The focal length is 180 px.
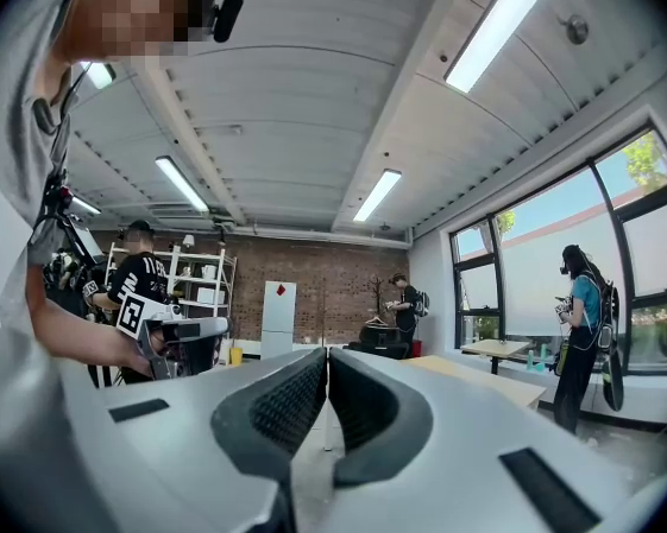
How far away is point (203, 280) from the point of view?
2631 millimetres

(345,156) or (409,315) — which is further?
(409,315)

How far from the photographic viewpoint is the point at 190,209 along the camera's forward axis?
264.0cm

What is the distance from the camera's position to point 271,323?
2.76 metres

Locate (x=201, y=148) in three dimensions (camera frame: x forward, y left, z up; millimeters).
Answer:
(1573, 1525, 1365)

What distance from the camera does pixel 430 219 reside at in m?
3.19

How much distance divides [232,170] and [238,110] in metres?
0.99

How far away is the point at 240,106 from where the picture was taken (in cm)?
119.7

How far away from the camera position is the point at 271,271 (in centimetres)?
349.7

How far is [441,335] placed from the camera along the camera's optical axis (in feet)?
9.23

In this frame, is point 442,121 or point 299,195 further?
point 299,195

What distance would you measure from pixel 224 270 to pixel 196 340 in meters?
3.62

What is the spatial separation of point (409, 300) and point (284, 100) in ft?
9.91

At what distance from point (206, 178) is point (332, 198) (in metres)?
1.89

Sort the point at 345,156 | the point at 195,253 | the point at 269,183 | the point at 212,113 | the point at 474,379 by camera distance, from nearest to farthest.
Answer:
the point at 474,379 < the point at 212,113 < the point at 345,156 < the point at 269,183 < the point at 195,253

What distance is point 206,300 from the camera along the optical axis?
101.96 inches

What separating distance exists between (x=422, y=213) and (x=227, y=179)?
10.939ft

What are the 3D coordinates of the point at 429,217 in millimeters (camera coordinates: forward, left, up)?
(3223, -1881, 943)

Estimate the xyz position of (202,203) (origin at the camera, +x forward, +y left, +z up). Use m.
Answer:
(2.153, 1.867, 0.899)

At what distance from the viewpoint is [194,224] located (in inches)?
122.16

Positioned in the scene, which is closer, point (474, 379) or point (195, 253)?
point (474, 379)

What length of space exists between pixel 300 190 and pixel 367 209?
1075mm

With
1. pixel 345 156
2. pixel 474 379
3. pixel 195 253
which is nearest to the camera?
pixel 474 379
